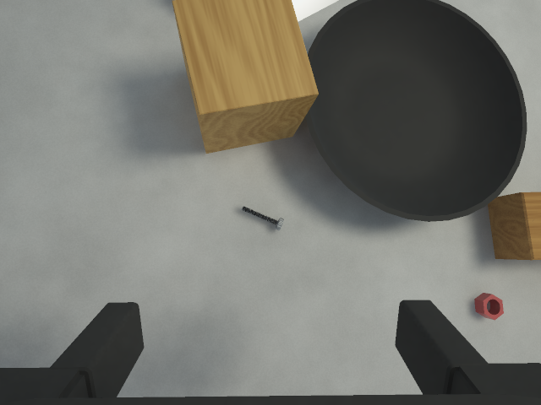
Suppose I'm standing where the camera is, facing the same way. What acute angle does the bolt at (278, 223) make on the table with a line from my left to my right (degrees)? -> 23
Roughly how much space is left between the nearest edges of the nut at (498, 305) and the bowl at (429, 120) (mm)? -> 55
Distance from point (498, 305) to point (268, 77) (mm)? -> 185
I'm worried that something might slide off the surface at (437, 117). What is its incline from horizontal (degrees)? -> 0
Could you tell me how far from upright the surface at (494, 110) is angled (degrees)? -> 45
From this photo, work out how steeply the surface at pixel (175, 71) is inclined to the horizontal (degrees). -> 0
